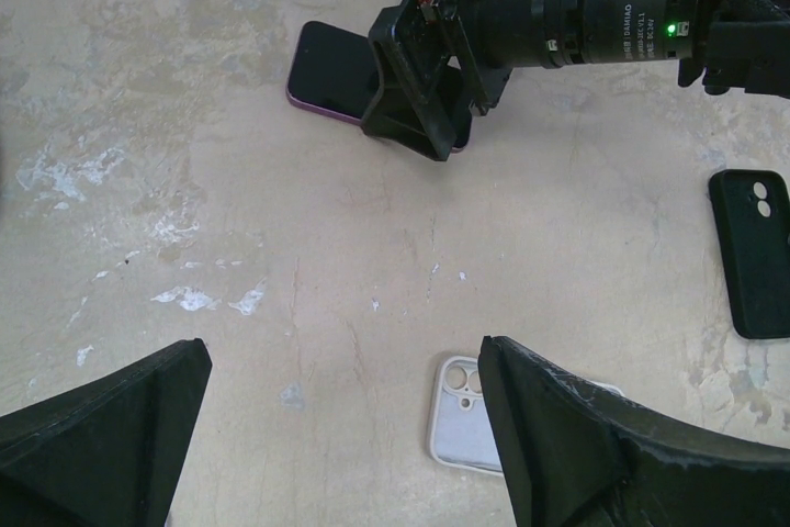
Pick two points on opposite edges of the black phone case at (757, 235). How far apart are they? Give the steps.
Physical span ~ 15.1 cm
Edge pixels: (746, 171), (776, 337)
Apparent span = sqrt((776 - 746)**2 + (337 - 171)**2) = 169 px
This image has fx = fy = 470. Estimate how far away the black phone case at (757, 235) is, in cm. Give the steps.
Distance from the camera = focal length * physical span / apparent span = 470 * 15.1 / 169 = 42.0 cm
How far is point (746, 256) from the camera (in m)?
0.411
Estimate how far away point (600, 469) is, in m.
0.075
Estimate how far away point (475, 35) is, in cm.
26.3
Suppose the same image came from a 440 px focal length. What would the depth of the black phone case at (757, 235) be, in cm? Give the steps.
Distance from the camera = focal length * physical span / apparent span = 440 * 15.1 / 169 = 39.3 cm
